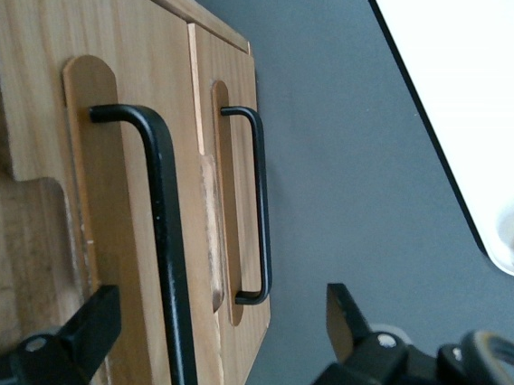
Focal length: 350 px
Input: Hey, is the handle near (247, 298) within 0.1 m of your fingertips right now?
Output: No
